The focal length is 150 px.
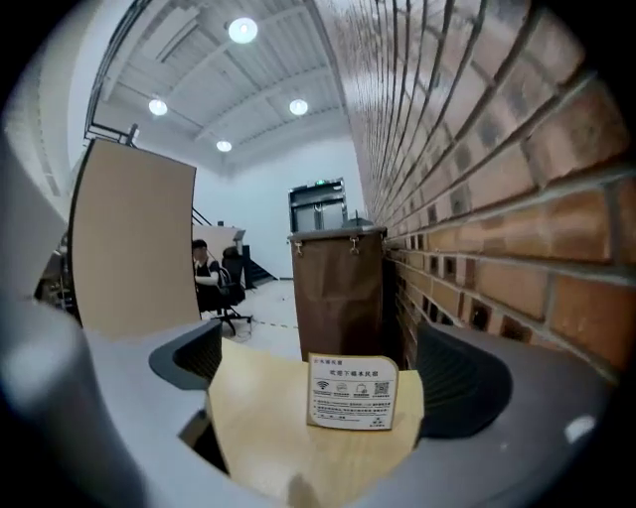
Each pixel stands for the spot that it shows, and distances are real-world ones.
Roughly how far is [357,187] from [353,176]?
0.362 metres

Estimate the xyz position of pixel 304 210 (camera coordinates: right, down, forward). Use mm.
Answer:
(-387, -1255, 4553)

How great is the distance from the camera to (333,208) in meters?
4.291

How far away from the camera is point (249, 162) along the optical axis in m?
4.925

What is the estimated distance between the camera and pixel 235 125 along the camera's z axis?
3.869m

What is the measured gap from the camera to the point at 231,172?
5.186 metres

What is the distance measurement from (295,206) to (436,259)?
4654 millimetres

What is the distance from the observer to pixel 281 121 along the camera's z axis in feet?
13.892

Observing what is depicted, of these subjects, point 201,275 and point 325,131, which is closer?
point 201,275

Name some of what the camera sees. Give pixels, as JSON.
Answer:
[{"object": "stand", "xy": [352, 391]}]

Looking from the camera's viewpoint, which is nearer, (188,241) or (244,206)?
(188,241)

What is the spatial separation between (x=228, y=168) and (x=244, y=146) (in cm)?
113.9

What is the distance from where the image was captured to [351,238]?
0.519m

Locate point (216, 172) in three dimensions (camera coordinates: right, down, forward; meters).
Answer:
(-3.932, -3.086, 4.795)

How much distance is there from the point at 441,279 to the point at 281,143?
19.569 feet

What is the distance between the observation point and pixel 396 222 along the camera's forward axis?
2.136 ft

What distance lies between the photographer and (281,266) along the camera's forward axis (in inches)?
189.81

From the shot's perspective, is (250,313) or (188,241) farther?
(250,313)
